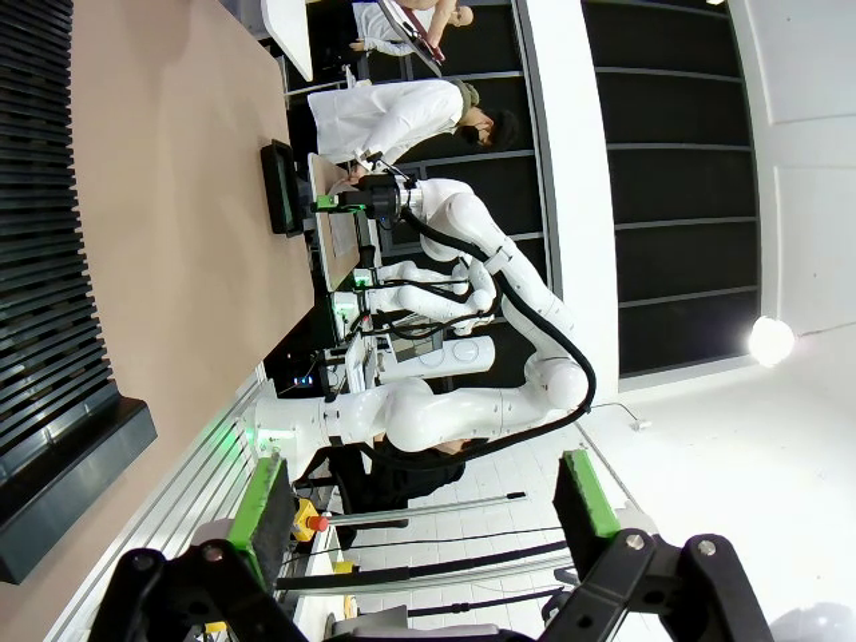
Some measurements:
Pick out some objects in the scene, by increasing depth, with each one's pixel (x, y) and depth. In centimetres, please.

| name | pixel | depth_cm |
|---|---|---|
| black slatted rack | [67, 431] | 23.6 |
| round white lamp | [771, 340] | 262.3 |

